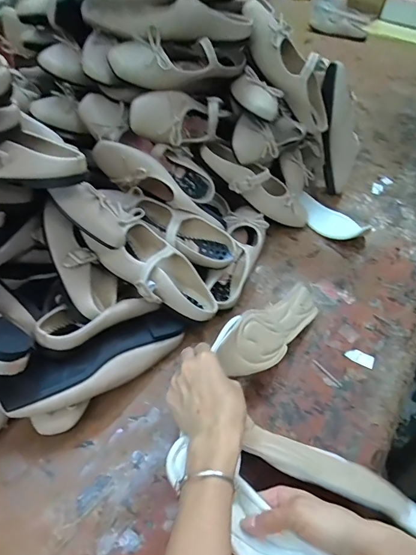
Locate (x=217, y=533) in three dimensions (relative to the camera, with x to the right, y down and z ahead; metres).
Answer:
(0.008, 0.195, 0.295)

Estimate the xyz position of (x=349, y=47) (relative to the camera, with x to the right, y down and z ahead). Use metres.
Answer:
(0.601, -0.976, 1.628)

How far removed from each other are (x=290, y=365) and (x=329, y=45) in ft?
5.437

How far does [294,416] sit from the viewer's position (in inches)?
19.57

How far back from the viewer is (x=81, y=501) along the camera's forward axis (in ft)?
1.382

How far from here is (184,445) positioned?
1.267 feet

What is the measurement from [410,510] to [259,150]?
54.2 cm

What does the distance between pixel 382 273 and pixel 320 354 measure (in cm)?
21.8

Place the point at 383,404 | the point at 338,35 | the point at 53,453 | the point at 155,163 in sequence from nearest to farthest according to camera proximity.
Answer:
the point at 53,453 → the point at 383,404 → the point at 155,163 → the point at 338,35

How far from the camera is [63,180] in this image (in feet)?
1.409

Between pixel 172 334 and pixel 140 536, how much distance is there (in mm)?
230

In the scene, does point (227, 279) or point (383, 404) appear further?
point (227, 279)

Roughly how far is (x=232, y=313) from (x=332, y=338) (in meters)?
0.154

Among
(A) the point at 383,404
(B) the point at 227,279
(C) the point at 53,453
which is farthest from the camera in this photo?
(B) the point at 227,279

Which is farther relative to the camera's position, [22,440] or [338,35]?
[338,35]

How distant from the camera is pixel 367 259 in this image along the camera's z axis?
696 millimetres

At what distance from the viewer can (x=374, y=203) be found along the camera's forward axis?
0.796m

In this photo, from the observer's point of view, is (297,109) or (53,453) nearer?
(53,453)

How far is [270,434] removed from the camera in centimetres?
46.1

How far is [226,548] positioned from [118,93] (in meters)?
0.587

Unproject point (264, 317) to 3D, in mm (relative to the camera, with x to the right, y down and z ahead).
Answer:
(77, 54, 527)

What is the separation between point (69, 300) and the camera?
1.574ft

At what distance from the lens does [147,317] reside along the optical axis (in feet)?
1.739
